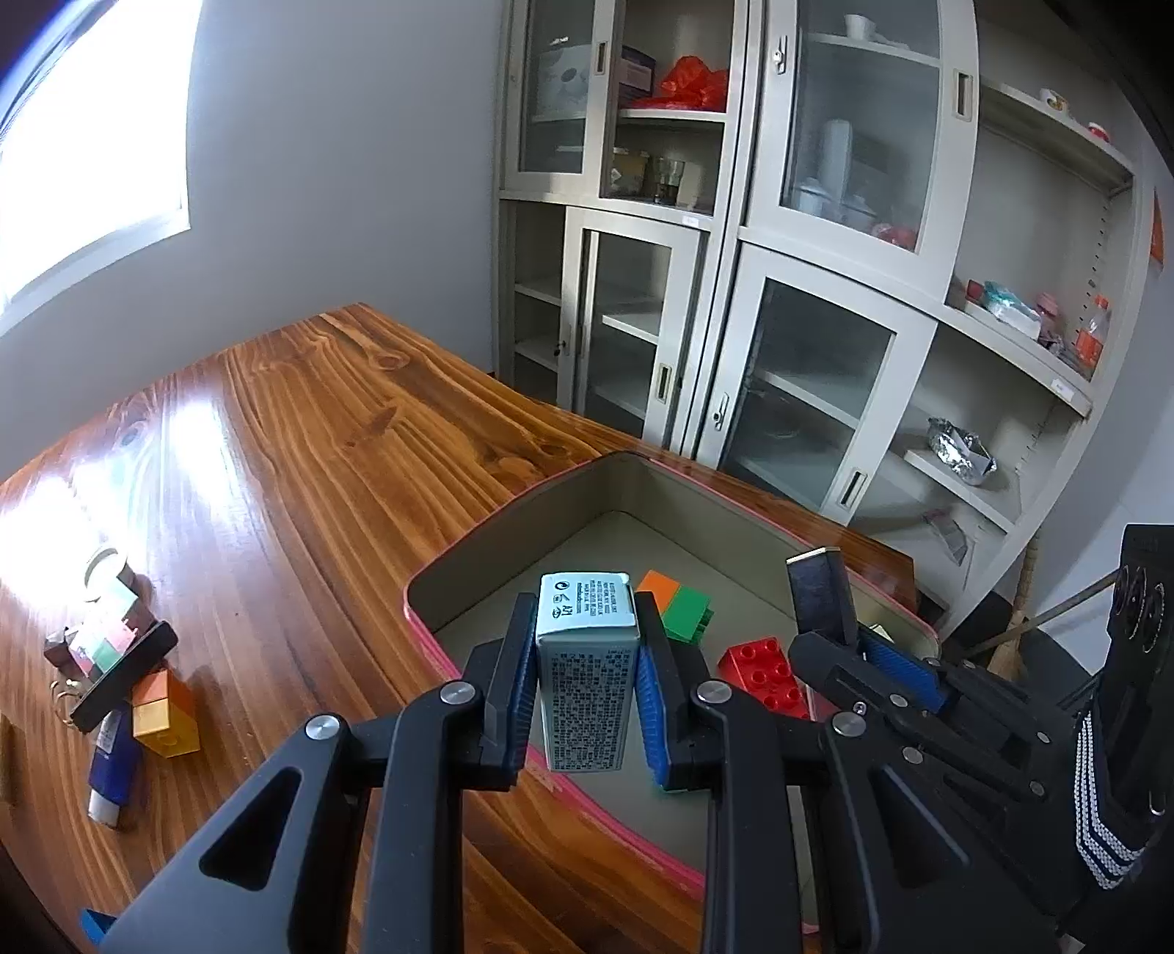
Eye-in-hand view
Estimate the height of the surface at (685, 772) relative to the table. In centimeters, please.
15.0

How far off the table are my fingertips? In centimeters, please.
11.5

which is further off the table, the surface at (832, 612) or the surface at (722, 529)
surface at (832, 612)

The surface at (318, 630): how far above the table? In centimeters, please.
0.0

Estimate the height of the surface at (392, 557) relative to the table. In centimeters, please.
0.0

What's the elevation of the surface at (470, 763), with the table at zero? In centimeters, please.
14.9

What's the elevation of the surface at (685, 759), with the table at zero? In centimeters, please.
15.2

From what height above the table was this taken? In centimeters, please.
22.5

